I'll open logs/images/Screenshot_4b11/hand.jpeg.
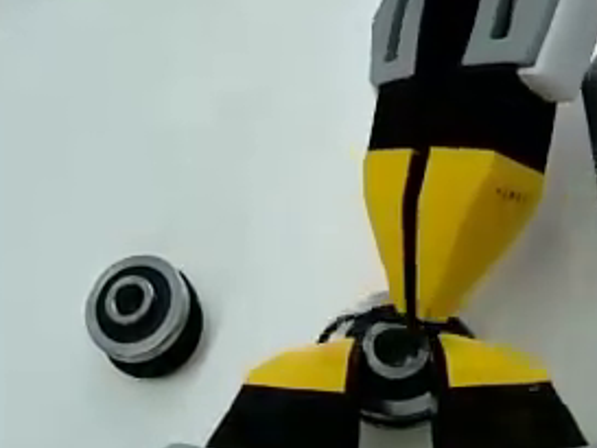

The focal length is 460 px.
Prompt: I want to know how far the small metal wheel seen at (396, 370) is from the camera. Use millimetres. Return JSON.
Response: {"estimate_mm": 128}

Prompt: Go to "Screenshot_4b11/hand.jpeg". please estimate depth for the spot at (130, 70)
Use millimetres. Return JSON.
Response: {"estimate_mm": 292}

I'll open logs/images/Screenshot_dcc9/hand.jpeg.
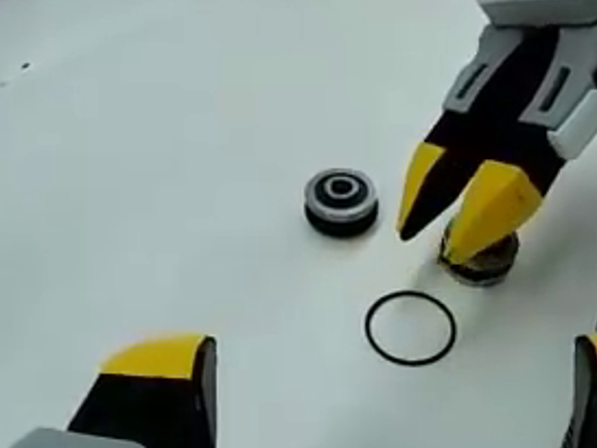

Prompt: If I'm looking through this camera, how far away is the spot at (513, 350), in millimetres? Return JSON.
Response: {"estimate_mm": 204}

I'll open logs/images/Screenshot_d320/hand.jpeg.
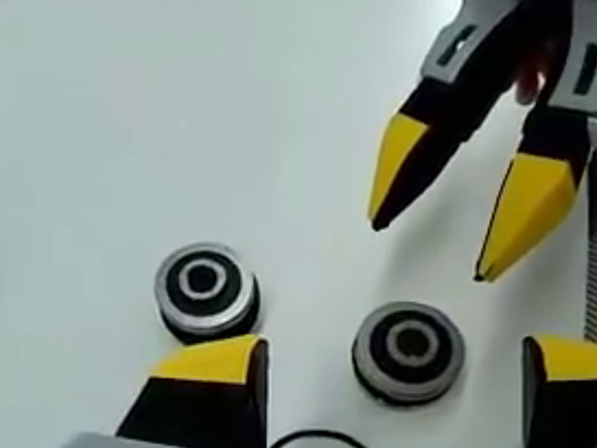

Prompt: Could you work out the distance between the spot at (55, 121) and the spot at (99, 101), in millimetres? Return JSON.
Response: {"estimate_mm": 35}

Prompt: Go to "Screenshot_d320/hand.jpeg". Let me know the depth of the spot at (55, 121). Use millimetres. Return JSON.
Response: {"estimate_mm": 280}

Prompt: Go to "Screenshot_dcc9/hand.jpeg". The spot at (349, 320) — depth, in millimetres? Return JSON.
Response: {"estimate_mm": 228}

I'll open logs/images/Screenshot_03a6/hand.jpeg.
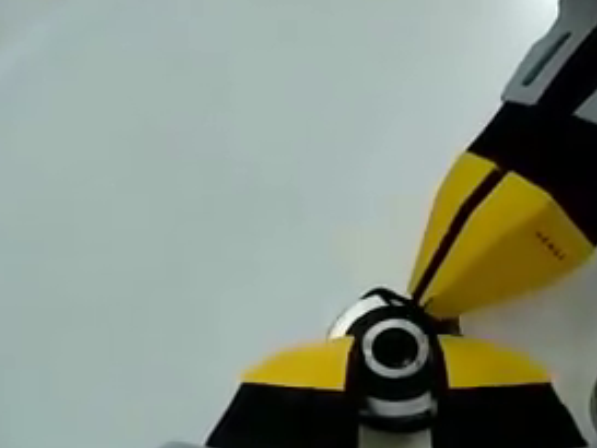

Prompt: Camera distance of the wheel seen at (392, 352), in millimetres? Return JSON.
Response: {"estimate_mm": 131}

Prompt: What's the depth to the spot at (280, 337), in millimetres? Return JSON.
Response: {"estimate_mm": 159}

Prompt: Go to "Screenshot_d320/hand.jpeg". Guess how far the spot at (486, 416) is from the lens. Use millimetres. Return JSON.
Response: {"estimate_mm": 162}

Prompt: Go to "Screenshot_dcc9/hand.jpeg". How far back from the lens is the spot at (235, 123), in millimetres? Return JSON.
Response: {"estimate_mm": 353}

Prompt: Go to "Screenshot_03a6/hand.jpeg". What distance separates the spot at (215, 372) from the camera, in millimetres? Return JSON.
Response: {"estimate_mm": 155}

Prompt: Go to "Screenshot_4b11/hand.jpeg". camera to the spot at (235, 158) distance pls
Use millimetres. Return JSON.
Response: {"estimate_mm": 218}

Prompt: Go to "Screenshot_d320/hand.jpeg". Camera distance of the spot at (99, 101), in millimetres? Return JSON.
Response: {"estimate_mm": 295}

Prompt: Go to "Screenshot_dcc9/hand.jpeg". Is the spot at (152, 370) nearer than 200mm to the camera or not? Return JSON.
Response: {"estimate": true}

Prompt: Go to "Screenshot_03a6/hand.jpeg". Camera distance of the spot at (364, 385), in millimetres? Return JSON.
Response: {"estimate_mm": 124}

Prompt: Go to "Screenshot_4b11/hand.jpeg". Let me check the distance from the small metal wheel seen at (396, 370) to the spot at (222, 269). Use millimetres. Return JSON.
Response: {"estimate_mm": 81}

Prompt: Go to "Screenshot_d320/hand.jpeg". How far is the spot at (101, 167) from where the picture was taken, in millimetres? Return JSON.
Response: {"estimate_mm": 253}

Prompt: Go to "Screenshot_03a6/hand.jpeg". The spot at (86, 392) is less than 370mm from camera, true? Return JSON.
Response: {"estimate": true}

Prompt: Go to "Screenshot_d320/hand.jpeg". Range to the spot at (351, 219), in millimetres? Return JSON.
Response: {"estimate_mm": 230}

